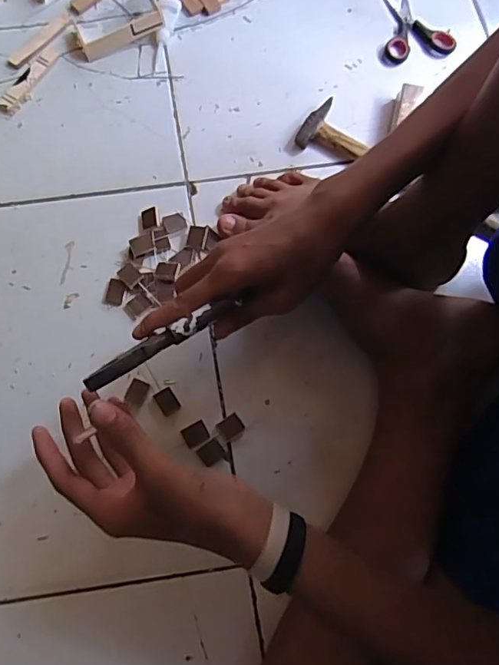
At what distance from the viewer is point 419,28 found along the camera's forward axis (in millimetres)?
652

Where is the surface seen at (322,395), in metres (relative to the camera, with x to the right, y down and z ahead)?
(0.069, 0.061, 0.521)

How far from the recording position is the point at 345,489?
1.620ft

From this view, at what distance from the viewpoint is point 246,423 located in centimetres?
50.9

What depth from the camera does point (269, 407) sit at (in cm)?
51.6

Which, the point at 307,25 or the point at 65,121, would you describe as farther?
the point at 307,25

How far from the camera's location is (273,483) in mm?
493

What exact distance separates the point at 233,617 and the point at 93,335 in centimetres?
29.1

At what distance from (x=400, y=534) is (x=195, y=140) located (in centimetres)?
45.2

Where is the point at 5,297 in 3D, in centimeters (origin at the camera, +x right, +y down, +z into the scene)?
(-25.6, -3.7, 50.7)

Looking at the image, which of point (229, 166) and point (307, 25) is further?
point (307, 25)

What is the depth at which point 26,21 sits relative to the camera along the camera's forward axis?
59.7 cm

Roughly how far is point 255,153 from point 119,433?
38.6 centimetres

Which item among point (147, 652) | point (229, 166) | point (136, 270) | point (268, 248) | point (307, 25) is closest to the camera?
point (268, 248)

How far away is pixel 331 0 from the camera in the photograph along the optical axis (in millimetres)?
657

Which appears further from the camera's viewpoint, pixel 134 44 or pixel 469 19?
pixel 469 19

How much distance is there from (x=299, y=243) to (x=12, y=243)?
1.057 ft

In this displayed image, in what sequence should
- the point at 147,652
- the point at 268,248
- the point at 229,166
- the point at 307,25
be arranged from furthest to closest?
the point at 307,25 > the point at 229,166 > the point at 147,652 > the point at 268,248

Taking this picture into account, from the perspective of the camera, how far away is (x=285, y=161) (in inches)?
23.28

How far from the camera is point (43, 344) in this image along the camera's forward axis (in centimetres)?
50.0

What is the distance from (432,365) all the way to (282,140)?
0.30 metres

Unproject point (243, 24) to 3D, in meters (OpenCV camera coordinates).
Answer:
(-0.009, -0.388, 0.635)

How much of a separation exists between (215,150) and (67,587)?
47.6cm
